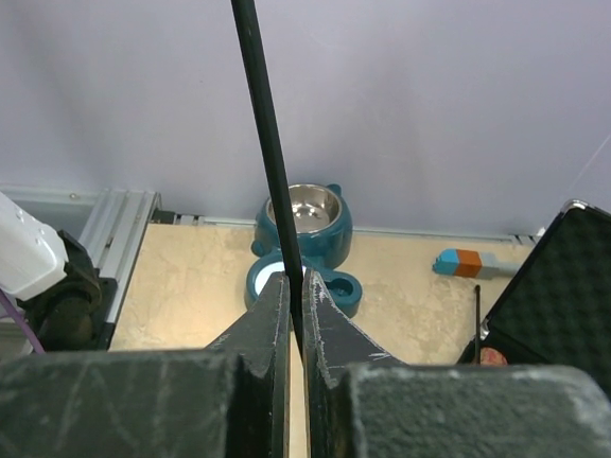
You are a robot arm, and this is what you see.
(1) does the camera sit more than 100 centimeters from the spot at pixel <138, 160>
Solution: Nope
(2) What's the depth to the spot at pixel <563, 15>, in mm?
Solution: About 549 millimeters
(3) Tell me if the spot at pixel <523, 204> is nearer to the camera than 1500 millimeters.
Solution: Yep
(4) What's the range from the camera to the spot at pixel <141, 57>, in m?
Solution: About 0.56 meters
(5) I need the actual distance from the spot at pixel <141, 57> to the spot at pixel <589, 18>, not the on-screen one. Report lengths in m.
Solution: About 0.60 meters
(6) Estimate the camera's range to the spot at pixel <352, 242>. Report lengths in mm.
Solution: About 712 millimeters
